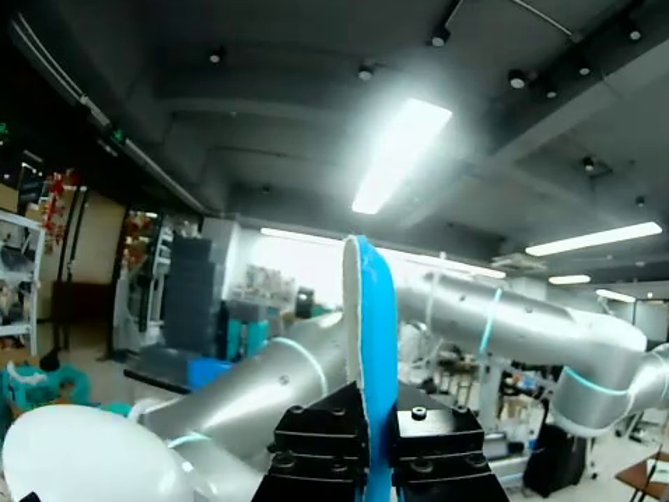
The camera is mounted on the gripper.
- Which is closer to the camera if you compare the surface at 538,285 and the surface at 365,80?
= surface at 365,80
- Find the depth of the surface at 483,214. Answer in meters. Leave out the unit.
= 3.94
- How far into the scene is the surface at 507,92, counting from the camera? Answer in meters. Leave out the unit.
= 1.85
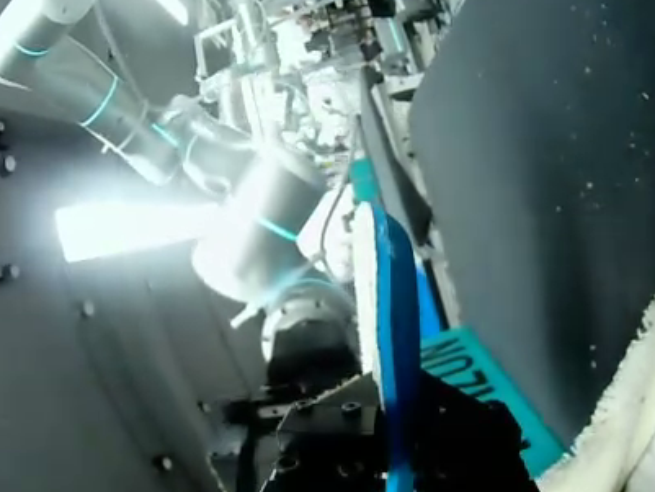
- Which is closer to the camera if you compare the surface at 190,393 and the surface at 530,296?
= surface at 530,296
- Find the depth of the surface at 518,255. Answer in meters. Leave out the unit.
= 0.26
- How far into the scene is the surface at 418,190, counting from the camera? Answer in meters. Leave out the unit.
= 1.17
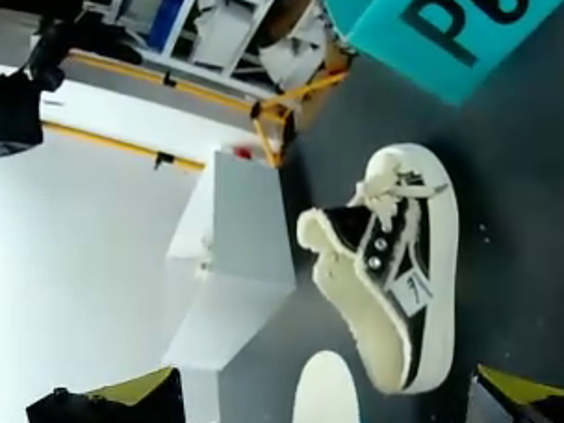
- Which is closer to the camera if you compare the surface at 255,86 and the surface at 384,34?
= surface at 384,34
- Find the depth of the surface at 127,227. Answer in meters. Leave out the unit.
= 2.00
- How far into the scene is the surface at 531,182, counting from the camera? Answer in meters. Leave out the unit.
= 0.29
